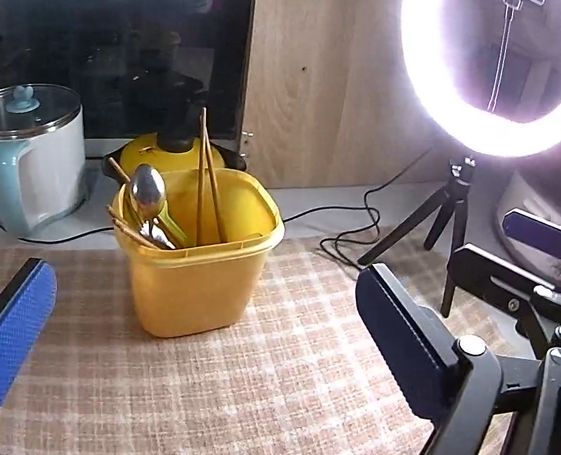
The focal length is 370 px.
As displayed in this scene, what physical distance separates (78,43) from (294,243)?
1.520 ft

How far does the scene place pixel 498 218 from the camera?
25.87 inches

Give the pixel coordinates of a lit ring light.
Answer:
(504,35)

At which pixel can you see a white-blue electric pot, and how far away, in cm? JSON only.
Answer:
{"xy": [29, 165], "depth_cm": 36.3}

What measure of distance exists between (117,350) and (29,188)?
22.6 cm

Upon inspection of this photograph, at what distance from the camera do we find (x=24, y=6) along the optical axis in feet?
1.30

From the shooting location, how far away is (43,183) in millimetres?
394

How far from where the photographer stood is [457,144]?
40.2 cm

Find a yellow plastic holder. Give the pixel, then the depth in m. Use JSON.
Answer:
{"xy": [201, 280], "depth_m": 0.312}

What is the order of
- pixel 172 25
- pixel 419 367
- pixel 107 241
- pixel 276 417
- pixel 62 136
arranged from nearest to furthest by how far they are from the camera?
1. pixel 419 367
2. pixel 276 417
3. pixel 62 136
4. pixel 107 241
5. pixel 172 25

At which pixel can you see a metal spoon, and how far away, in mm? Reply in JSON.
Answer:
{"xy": [148, 190], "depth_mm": 329}

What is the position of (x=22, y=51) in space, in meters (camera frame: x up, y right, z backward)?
(0.276, -0.410, -0.444)

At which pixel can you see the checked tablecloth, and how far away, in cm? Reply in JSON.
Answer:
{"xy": [201, 413], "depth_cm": 31.7}

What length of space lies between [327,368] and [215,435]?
0.14m

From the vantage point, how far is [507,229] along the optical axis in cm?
22.7

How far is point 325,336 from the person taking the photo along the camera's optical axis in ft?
1.38

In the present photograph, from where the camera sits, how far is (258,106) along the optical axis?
1.779ft

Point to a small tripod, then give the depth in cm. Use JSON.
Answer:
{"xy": [449, 202], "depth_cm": 44.8}

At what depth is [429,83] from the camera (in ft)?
1.20

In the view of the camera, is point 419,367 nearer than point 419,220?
Yes

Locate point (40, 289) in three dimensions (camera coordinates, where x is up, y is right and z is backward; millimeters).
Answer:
(-21, -67, -90)

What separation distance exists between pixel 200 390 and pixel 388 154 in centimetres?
54.0

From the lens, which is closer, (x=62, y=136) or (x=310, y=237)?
(x=62, y=136)
